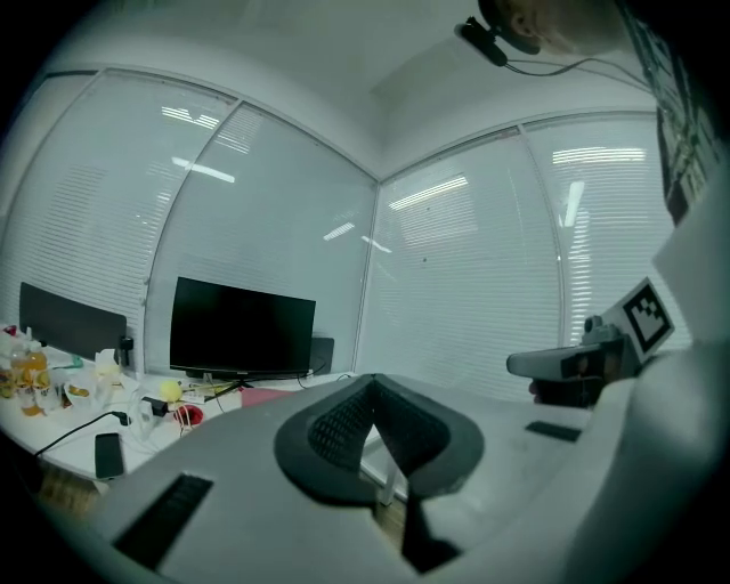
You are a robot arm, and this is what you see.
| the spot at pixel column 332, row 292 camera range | 107.7 centimeters. |
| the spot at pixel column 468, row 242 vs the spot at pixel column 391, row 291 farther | The spot at pixel column 391, row 291. |
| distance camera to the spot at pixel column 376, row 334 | 111.6 centimeters. |
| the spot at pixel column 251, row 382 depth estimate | 69.2 centimeters. |
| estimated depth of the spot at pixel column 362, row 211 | 122.8 centimeters. |
